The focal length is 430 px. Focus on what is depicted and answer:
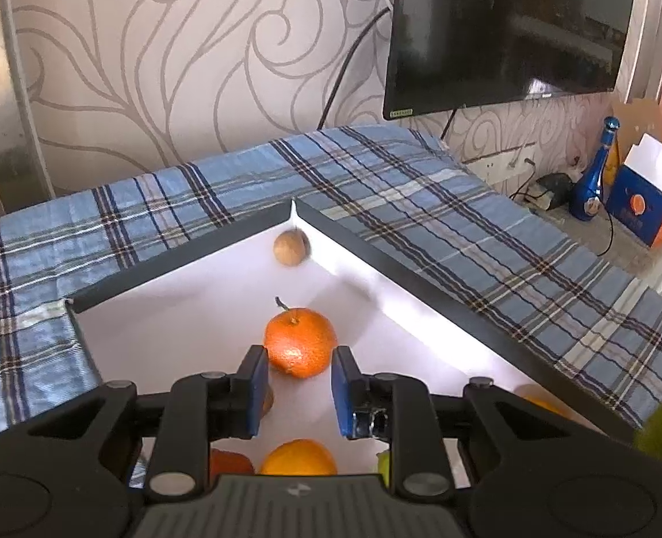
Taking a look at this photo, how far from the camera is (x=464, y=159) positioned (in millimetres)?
874

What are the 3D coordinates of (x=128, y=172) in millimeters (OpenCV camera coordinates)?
(-252, -121, 486)

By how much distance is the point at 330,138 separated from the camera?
44.4cm

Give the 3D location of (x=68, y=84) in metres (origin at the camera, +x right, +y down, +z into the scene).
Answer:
(-0.286, -0.203, 0.378)

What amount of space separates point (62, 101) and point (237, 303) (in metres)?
0.337

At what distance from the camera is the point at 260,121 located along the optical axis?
55.5cm

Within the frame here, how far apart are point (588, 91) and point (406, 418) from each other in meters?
1.155

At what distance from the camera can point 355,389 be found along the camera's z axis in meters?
0.110

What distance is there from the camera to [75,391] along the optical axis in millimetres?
209

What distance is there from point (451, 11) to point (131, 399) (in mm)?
617

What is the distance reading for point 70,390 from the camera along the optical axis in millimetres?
209

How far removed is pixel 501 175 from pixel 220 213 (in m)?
0.838

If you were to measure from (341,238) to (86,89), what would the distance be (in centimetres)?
35.1

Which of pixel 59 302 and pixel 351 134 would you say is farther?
pixel 351 134

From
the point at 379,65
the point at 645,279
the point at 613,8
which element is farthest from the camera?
the point at 645,279

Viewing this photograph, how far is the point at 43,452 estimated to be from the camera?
2.30 inches

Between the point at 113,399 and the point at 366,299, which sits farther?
the point at 366,299

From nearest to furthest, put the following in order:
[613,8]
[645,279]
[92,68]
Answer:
[92,68], [613,8], [645,279]

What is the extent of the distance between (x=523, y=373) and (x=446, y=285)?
105 millimetres

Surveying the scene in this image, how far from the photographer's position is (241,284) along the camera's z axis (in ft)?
0.921

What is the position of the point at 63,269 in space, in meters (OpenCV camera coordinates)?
(-0.203, 0.001, 0.282)

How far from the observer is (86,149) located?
43.6 cm

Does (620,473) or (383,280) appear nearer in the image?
(620,473)
